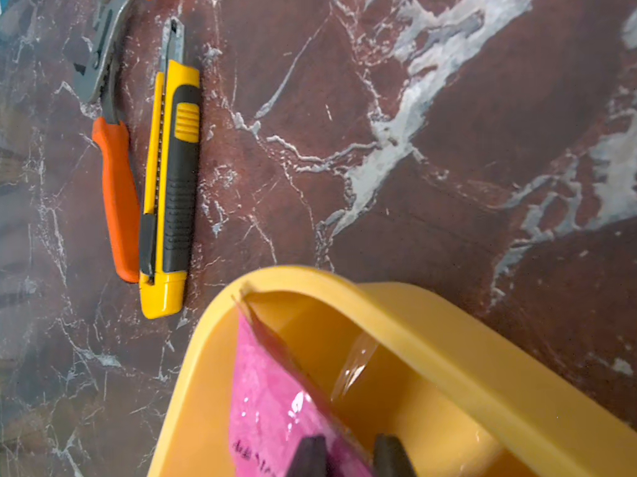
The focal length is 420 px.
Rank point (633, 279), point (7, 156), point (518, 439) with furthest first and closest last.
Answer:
1. point (7, 156)
2. point (633, 279)
3. point (518, 439)

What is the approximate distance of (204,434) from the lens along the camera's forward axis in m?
0.142

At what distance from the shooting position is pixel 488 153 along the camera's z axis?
0.446 feet

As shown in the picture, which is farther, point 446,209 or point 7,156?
point 7,156

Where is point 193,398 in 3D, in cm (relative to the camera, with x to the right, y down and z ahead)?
(-3.7, 4.5, 13.2)

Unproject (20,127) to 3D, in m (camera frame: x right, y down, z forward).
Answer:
(-0.303, -0.107, 0.445)

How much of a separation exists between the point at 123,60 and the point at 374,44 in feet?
0.701

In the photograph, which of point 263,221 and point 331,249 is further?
point 263,221

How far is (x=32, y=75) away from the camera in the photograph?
0.419 m

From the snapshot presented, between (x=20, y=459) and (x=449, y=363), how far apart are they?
1.741ft

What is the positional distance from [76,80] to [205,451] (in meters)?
0.283

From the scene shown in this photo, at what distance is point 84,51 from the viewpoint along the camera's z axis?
34.2cm

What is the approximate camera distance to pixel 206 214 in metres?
0.240

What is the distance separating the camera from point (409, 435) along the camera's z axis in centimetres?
15.2

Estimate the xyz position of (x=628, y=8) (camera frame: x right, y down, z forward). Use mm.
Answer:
(87, -60, 109)

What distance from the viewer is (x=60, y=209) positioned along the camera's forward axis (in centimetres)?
37.7

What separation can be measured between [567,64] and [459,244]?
0.062 meters

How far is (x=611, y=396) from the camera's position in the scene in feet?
0.380

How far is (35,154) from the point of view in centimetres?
41.9

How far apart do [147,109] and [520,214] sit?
0.242 meters

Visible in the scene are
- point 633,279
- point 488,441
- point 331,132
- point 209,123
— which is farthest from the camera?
point 209,123

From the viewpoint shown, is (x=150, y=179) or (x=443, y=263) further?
(x=150, y=179)

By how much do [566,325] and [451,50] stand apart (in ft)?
0.308
